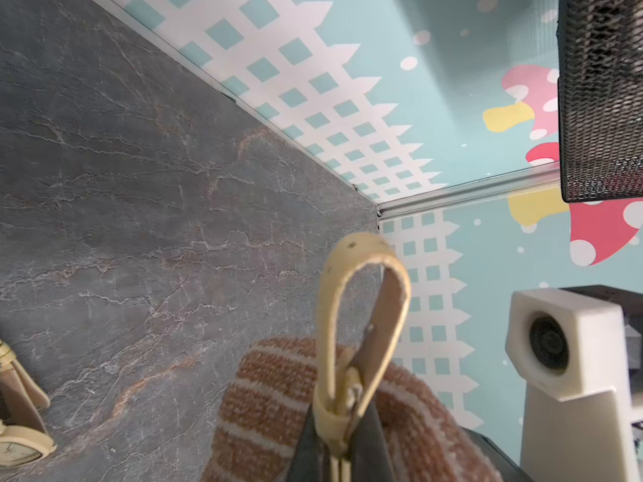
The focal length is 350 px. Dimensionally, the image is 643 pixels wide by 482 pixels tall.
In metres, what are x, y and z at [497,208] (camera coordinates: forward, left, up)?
(0.708, -0.375, 0.066)

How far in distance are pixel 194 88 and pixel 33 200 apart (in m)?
0.193

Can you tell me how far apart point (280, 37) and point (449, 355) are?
627 millimetres

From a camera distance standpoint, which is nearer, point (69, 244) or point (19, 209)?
point (19, 209)

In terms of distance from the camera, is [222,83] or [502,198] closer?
[222,83]

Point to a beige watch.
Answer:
(363, 301)

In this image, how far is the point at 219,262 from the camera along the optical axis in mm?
372

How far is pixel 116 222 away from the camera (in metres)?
0.289

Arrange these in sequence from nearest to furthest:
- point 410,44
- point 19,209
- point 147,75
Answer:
point 19,209 → point 147,75 → point 410,44

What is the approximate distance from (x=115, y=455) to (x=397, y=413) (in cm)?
26.3

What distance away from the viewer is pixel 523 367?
0.433 feet

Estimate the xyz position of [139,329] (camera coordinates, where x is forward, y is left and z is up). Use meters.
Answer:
(0.293, 0.147, -0.067)

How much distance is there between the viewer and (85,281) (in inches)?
10.42

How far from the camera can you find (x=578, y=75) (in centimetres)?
19.0

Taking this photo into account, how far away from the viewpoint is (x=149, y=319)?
302 mm

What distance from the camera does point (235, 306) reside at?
0.382 metres

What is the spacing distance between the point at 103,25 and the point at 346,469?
0.369 meters

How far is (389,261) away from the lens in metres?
0.071
